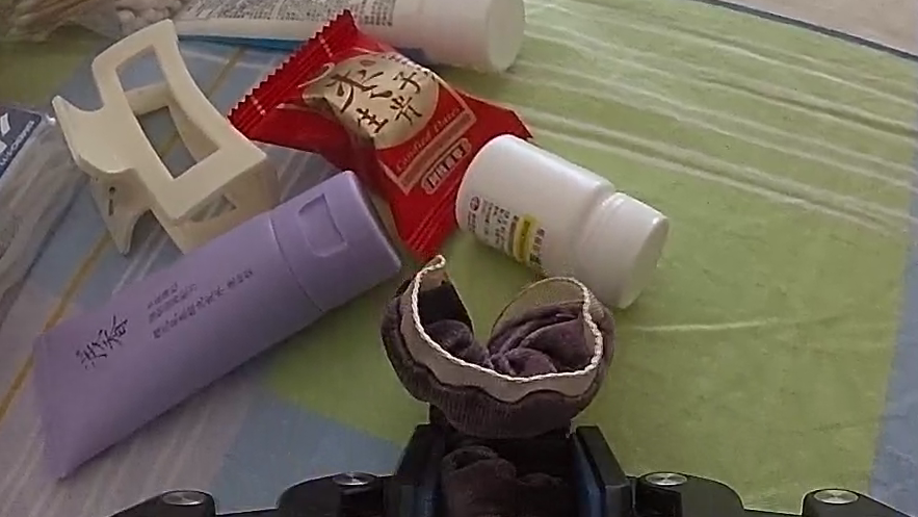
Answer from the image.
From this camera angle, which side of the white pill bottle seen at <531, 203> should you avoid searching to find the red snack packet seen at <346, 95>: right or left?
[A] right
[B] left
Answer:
A
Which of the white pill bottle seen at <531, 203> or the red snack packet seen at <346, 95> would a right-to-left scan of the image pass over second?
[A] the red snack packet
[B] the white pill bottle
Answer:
A
